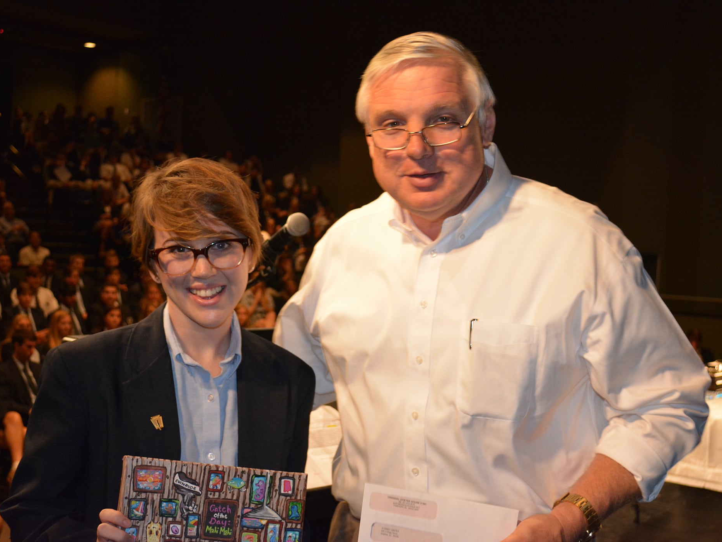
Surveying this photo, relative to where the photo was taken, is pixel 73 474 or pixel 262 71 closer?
pixel 73 474

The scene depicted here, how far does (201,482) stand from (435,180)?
33.9 inches

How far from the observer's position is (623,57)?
10.7m

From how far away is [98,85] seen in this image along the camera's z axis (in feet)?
56.7

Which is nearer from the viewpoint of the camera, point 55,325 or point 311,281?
point 311,281

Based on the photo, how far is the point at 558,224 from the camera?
5.61 ft

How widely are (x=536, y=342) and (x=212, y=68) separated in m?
15.8

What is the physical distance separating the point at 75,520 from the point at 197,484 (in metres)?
0.39

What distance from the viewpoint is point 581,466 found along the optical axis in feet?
5.46

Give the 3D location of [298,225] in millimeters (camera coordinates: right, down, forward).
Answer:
(-184, -134, 2035)

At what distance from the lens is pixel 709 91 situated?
10.1 meters

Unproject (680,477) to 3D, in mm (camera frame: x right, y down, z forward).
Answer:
(1685, 1090, 3692)

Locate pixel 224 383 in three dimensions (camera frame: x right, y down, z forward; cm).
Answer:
(-33, 27, 170)

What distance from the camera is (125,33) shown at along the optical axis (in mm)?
15823

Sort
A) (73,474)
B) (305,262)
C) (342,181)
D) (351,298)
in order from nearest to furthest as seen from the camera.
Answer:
1. (73,474)
2. (351,298)
3. (305,262)
4. (342,181)

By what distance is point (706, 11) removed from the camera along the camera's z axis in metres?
10.1

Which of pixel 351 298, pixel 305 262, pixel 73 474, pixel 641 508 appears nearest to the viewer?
pixel 73 474

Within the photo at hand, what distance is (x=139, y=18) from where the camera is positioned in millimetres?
15515

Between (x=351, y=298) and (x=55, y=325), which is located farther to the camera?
(x=55, y=325)

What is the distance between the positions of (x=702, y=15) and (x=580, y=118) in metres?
2.20

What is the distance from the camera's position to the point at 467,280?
1.72 metres

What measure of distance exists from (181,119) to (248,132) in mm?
1616

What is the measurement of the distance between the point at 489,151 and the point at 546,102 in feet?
34.6
